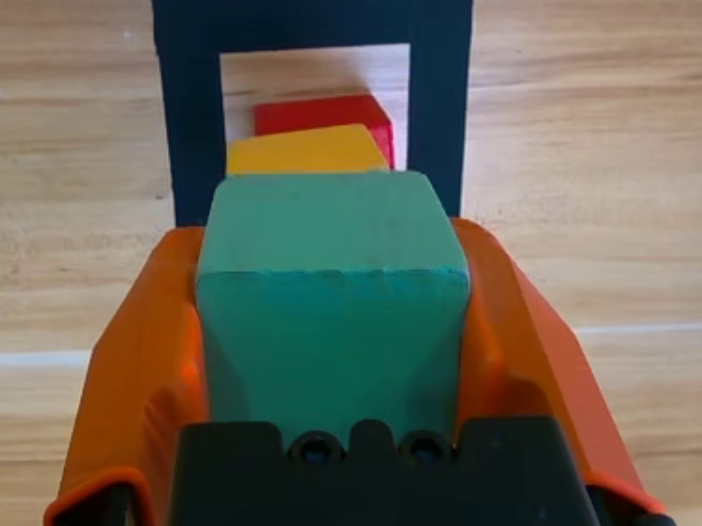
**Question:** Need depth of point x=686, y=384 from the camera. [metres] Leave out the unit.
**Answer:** 0.311

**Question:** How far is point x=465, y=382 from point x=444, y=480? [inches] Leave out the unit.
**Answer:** 1.7

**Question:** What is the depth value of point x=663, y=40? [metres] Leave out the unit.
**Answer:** 0.250

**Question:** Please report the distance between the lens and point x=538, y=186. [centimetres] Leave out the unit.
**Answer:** 26.7

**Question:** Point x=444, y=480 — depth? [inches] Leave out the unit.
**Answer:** 3.0

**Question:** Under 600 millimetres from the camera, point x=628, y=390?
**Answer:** yes

